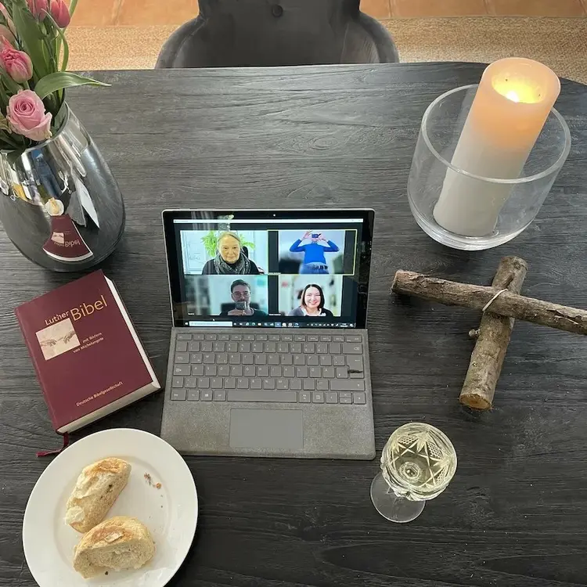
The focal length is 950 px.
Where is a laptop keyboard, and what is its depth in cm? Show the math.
Position in the image: (268, 368)
Edge pixels: (173, 366), (362, 369)
Size in the image = √((362 − 173)² + (369 − 366)²) = 189 px
True size ≈ 26.6 cm
Depth = focal length × true size / size in the image = 950 × 26.6 / 189 = 133.7 cm
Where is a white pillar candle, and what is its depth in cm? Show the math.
Position in the image: (495, 142)
Edge pixels: (455, 232), (532, 61)
Size in the image = √((532 − 455)² + (232 − 61)²) = 188 px
True size ≈ 26.3 cm
Depth = focal length × true size / size in the image = 950 × 26.3 / 188 = 132.9 cm
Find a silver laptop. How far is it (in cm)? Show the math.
Position in the image: (269, 332)
Edge pixels: (264, 210), (274, 454)
Size in the image = √((274 − 264)² + (454 − 210)²) = 244 px
True size ≈ 34.0 cm
Depth = focal length × true size / size in the image = 950 × 34.0 / 244 = 132.4 cm
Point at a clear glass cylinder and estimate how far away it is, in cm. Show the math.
Position in the image: (473, 192)
Edge pixels: (408, 185), (558, 172)
Size in the image = √((558 − 408)² + (185 − 172)²) = 151 px
True size ≈ 22.6 cm
Depth = focal length × true size / size in the image = 950 × 22.6 / 151 = 142.2 cm
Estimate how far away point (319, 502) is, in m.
1.23
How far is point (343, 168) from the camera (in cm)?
155.6
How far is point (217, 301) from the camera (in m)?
1.35
